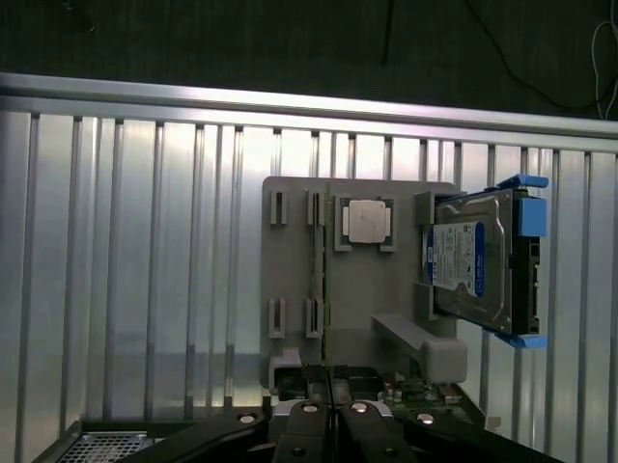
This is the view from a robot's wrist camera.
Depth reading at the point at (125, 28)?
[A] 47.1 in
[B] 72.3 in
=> [A]
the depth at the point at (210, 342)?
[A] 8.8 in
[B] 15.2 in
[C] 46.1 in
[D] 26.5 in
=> [B]
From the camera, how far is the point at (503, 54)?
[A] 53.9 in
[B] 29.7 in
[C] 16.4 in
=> [A]
